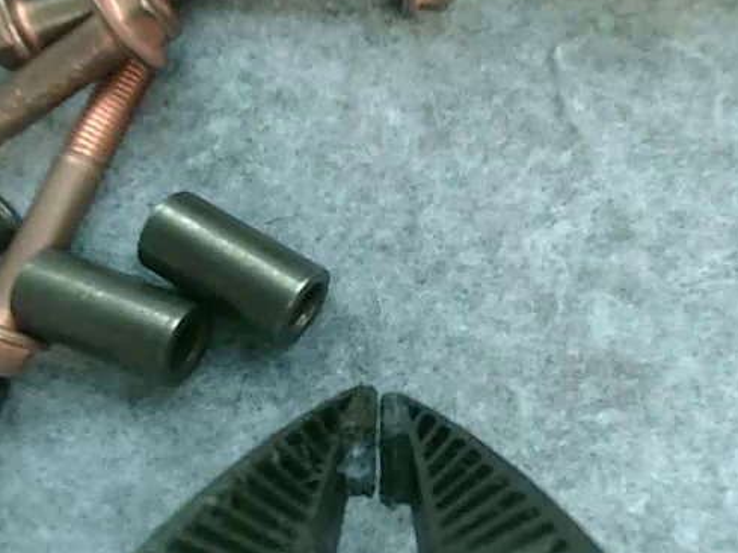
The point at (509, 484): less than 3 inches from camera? No
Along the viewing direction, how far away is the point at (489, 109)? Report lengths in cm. 14.3 centimetres
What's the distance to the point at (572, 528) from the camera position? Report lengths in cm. 8.9 centimetres
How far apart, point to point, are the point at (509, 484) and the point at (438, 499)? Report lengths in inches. 0.4 inches
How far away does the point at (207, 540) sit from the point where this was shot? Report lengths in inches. 3.5 inches
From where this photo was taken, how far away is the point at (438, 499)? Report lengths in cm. 9.8 centimetres
